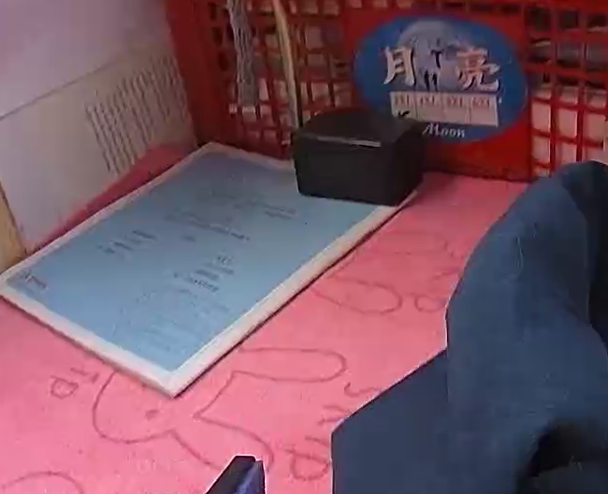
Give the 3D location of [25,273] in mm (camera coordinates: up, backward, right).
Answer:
(-13, -380, -160)

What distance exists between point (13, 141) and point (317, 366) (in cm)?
22.9

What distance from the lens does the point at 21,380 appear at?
30.5 cm

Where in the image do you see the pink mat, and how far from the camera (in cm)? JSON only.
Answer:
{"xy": [79, 411], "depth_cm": 28.1}

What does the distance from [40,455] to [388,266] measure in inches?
7.17

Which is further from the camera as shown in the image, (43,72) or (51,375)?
(43,72)

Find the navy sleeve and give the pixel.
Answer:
[594,355]

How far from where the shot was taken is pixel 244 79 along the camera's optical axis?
404 mm

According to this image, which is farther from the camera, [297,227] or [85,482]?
[297,227]

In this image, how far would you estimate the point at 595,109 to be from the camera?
0.331 metres

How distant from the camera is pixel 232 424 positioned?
0.262 m

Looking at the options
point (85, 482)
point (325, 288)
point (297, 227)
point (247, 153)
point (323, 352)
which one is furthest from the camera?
point (247, 153)

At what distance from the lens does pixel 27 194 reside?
1.289ft

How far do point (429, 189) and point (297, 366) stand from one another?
0.505 ft

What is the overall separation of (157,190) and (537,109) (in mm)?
239

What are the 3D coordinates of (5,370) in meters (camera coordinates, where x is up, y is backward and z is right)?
(-0.057, -0.314, -0.146)

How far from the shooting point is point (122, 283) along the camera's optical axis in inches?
14.06

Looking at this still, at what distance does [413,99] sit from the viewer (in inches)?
15.55

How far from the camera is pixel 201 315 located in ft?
1.049
